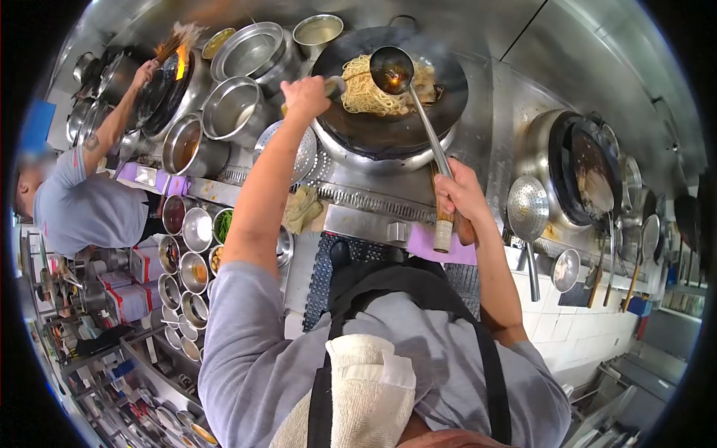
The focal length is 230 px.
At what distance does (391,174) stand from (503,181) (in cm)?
38.5

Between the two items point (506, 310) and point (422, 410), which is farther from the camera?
point (506, 310)

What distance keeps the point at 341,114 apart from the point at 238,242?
0.447m

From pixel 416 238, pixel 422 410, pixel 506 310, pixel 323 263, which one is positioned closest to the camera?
pixel 422 410

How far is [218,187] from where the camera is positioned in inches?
27.09

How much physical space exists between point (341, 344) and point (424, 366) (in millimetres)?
101

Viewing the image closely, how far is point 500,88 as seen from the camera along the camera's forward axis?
631 mm

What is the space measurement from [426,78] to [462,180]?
1.361 ft

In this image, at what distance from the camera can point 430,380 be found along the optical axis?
0.611ft

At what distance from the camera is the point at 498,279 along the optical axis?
1.187ft

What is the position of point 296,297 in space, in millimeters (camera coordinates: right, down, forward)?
(-445, 489, 1403)

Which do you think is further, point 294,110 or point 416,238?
point 416,238

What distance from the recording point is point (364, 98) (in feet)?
1.948

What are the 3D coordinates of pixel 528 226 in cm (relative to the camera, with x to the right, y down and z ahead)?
(61.3, 1.3, 69.5)

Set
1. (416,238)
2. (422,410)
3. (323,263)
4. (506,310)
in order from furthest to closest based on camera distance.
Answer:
(323,263), (416,238), (506,310), (422,410)

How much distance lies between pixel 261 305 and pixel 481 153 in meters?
0.801

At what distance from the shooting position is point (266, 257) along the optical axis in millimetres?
317

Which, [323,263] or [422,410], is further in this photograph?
[323,263]

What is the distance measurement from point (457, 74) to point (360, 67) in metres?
0.289

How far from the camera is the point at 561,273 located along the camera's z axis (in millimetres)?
606

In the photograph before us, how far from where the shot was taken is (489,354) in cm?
22.2

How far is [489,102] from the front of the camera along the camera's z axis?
701 mm

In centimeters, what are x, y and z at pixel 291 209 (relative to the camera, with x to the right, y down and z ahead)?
(-21.1, -4.0, 64.4)
